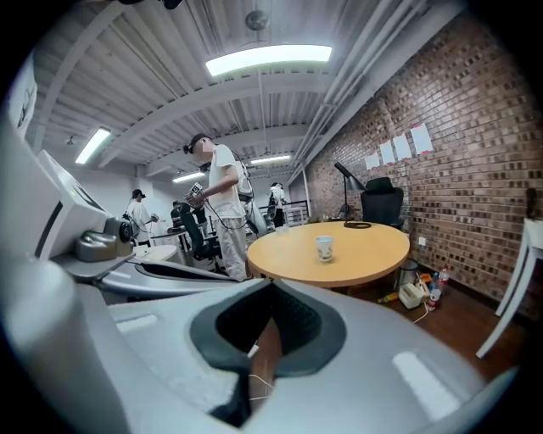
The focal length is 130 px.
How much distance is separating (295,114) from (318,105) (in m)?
0.57

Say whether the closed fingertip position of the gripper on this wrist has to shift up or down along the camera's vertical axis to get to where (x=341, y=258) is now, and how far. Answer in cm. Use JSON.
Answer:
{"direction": "down", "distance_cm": 12.6}

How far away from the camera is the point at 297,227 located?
128.3cm

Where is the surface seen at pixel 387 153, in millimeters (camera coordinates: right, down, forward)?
(1535, -837, 1290)

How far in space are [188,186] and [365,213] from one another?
5659 mm

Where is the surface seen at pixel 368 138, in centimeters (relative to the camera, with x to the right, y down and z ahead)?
(148.6, -120.8, 155.1)

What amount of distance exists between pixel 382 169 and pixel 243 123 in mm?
2957

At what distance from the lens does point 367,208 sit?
4.245ft

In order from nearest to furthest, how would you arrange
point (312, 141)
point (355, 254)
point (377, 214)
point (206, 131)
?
point (355, 254), point (377, 214), point (206, 131), point (312, 141)

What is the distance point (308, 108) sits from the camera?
2.35 meters

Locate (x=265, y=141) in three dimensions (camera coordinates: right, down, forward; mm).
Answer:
(-192, -1877, 2991)

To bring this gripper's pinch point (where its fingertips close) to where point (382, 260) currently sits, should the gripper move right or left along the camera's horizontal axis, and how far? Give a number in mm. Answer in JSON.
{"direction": "right", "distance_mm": 417}

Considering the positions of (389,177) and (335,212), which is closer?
(389,177)

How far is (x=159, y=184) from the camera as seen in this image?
138.01 inches

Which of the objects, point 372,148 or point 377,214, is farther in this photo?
point 372,148

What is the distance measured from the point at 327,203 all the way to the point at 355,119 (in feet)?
7.71

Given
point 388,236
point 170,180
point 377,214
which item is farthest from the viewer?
point 170,180

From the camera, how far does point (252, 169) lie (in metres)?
4.88

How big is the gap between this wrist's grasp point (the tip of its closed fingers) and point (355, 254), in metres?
0.54

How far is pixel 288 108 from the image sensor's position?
90.01 inches

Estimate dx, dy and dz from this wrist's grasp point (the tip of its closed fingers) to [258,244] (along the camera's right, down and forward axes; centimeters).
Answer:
(-10.1, 15.2, 78.8)

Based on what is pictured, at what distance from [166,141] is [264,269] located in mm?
3847

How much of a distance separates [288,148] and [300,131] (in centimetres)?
117.2

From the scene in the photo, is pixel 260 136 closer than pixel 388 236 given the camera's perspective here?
No

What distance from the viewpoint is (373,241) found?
57.8cm

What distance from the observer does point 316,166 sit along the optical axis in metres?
3.96

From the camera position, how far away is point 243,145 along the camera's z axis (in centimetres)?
296.9
